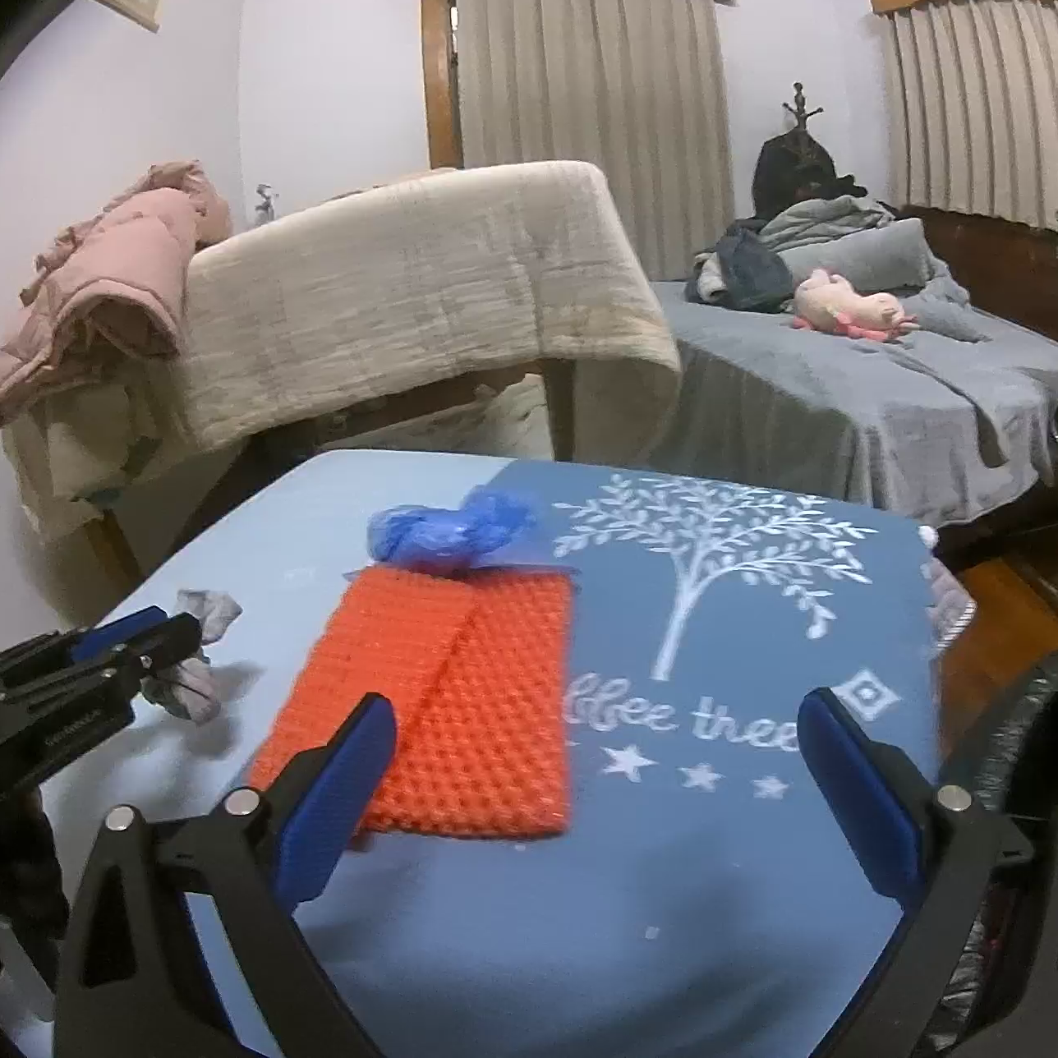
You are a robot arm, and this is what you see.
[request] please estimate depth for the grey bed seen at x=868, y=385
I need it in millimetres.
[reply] 716 mm
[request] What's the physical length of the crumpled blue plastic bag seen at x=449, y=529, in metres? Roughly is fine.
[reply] 0.10 m
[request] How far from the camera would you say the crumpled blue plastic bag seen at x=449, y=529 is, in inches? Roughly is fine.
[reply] 10 in
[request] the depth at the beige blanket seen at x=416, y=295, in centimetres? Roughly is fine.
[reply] 53 cm
